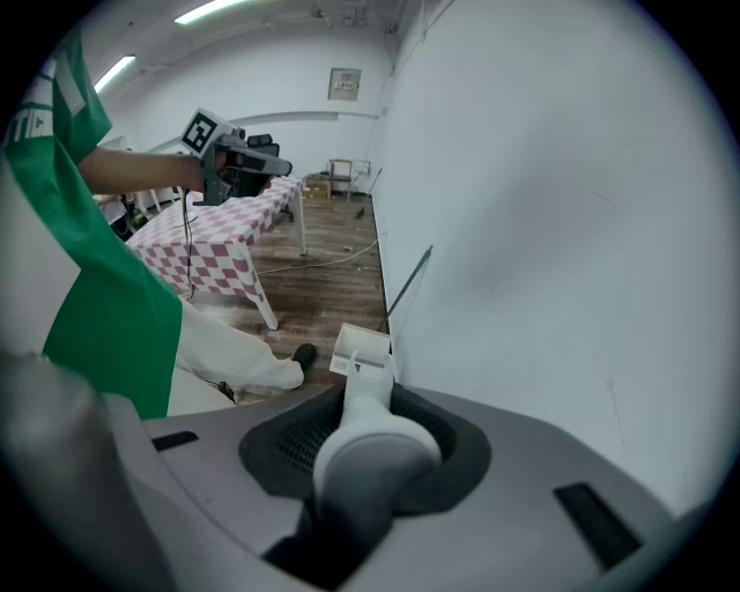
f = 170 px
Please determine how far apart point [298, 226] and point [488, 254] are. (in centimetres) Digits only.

155.5

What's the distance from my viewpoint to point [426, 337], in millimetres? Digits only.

686

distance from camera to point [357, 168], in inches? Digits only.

103.2

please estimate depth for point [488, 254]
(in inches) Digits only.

14.8

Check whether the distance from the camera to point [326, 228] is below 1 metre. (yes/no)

no

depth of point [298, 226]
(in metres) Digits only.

1.473

